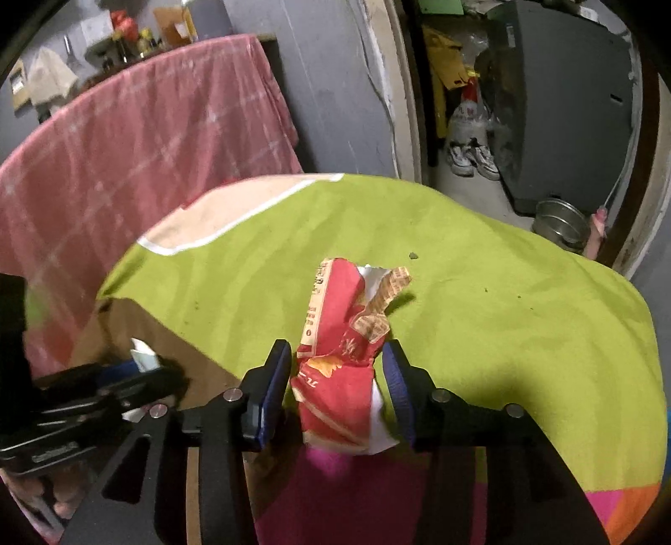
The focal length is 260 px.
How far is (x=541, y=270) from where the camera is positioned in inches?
4.54

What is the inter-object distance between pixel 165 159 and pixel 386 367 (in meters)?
0.36

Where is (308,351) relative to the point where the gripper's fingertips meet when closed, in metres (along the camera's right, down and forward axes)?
(-0.012, -0.006, -0.022)

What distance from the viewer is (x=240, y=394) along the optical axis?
0.240 ft

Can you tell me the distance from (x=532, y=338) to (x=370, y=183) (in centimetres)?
18.3

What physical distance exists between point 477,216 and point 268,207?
0.569 feet

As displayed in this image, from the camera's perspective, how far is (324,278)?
116mm

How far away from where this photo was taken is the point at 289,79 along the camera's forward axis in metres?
0.44

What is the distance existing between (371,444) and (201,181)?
0.38 meters

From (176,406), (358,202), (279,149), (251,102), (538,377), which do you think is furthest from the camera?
(279,149)

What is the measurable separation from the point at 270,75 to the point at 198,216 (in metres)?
0.38

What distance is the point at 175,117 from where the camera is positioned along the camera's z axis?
25.7 centimetres

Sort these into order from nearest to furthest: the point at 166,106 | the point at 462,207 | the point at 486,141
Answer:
the point at 462,207, the point at 166,106, the point at 486,141

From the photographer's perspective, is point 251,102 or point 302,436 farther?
point 251,102

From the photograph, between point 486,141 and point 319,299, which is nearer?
point 319,299

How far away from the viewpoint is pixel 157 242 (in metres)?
0.22

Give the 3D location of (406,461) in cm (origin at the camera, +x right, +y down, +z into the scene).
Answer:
(3.0, 7.4, 8.3)

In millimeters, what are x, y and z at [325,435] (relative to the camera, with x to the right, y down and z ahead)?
(-3, 63, 90)

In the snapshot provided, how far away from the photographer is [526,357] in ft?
0.29

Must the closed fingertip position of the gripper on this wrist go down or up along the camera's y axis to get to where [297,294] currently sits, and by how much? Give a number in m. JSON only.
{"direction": "up", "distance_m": 0.027}

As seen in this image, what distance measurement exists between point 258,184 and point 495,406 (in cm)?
25.5

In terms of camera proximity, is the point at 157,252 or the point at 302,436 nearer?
the point at 302,436

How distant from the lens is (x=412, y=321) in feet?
0.41

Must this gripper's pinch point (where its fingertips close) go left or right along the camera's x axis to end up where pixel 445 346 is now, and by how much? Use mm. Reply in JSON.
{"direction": "right", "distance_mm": 52}

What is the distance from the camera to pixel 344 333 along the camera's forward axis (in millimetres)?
107

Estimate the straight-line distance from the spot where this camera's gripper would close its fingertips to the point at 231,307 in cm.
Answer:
8.2

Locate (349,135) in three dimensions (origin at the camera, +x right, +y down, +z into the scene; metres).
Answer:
(0.037, -0.327, 0.521)
